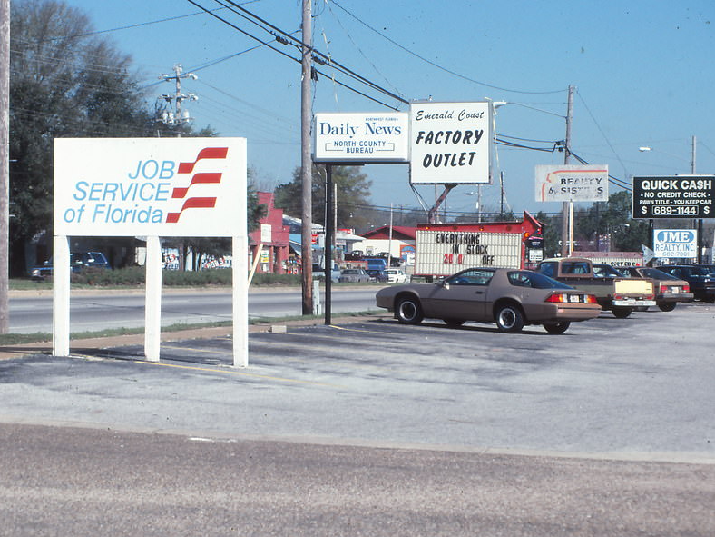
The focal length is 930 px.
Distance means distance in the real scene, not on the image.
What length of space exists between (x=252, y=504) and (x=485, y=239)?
3019 cm

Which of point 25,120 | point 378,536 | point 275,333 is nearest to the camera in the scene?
point 378,536

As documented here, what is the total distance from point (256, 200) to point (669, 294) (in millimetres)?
35286

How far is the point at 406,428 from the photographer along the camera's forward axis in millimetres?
9723

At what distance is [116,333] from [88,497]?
508 inches

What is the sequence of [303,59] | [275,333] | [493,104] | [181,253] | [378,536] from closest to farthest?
[378,536]
[275,333]
[303,59]
[493,104]
[181,253]

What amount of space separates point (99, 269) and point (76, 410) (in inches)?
1496

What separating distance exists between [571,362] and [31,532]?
465 inches

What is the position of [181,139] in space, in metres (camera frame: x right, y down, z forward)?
(-2.68, -1.97, 14.23)

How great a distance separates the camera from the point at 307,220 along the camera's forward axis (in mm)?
27150

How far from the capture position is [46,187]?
5225cm

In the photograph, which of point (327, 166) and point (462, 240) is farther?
point (462, 240)

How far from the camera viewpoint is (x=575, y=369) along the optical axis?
15059 millimetres

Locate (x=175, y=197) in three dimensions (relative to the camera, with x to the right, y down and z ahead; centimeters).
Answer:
(-281, -109, 1439)

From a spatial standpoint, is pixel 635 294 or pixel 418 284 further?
pixel 635 294

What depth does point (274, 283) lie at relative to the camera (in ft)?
186

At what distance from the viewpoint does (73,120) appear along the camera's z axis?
5422cm

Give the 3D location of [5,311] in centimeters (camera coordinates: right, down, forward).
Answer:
(-694, 84, 1839)

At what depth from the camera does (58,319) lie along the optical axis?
48.5 feet

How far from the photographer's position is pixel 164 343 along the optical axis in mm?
17610

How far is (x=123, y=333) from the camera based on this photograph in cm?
1921

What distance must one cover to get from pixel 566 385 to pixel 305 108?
1564 cm
